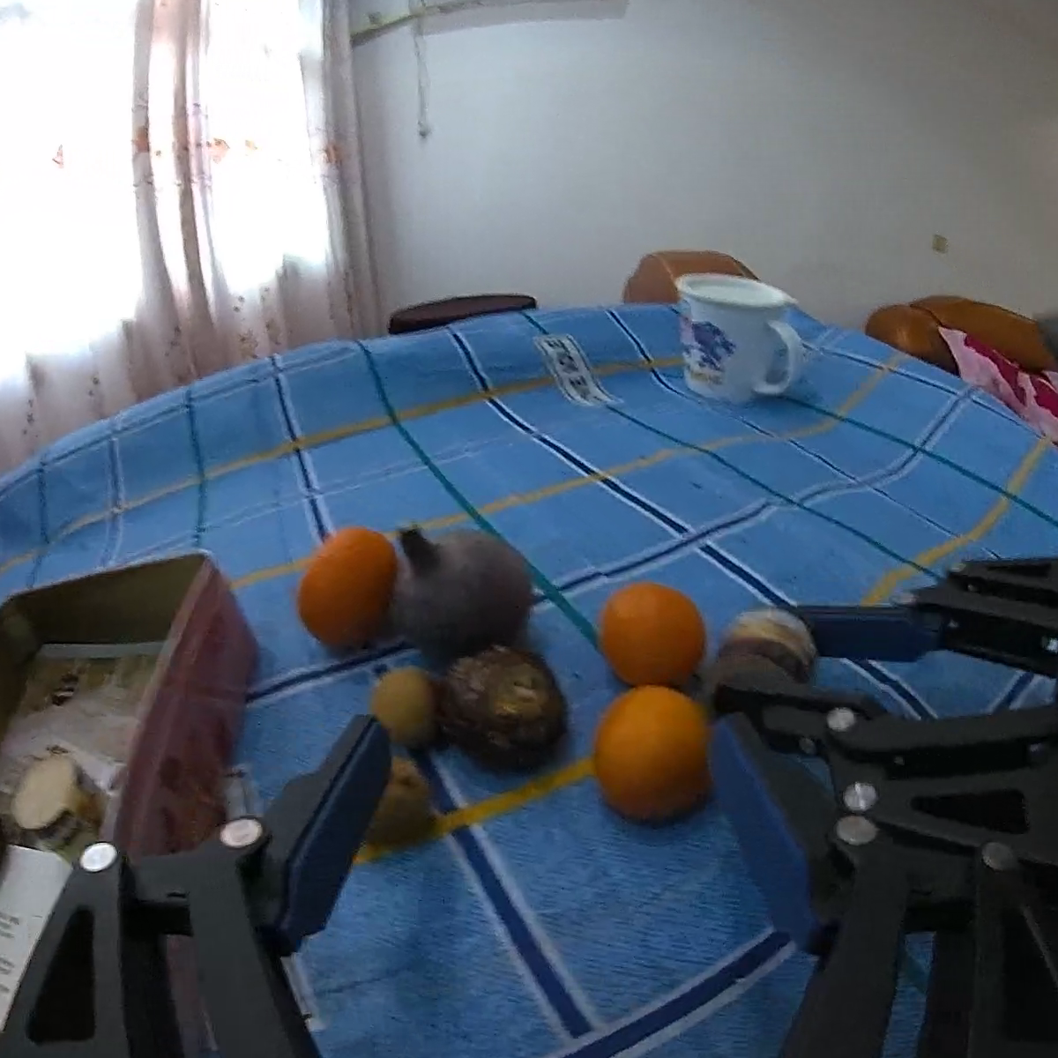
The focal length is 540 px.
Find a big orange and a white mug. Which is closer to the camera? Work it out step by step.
Big orange: pixel (346, 587), depth: about 18.4 cm
White mug: pixel (738, 340), depth: about 38.0 cm
Compare the depths: 18.4 < 38.0
Closer: big orange
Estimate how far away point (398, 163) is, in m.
1.846
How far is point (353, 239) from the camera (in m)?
1.875
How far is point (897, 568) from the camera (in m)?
0.220
